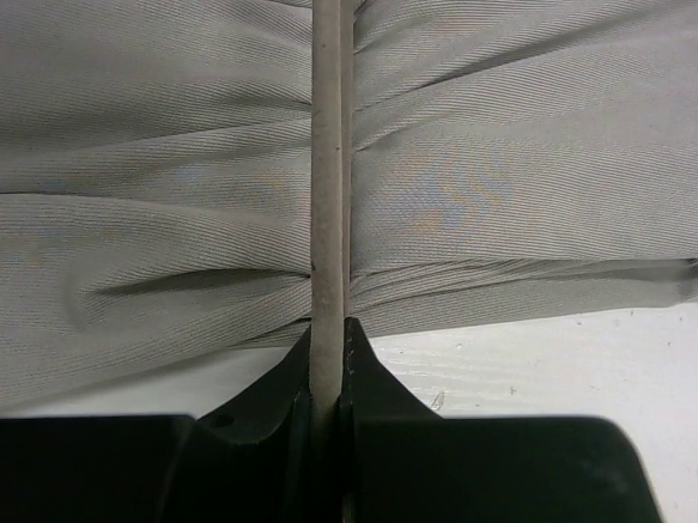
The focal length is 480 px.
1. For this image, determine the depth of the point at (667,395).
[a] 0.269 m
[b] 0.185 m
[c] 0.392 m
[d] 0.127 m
[b] 0.185 m
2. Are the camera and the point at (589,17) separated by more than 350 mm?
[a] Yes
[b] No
[b] No
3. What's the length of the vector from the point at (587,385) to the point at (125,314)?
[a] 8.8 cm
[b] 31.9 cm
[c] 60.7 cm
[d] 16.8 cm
[d] 16.8 cm
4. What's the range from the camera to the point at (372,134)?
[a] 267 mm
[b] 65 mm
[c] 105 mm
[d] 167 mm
[d] 167 mm
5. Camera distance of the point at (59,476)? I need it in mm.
31 mm
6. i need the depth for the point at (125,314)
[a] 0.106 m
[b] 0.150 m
[b] 0.150 m
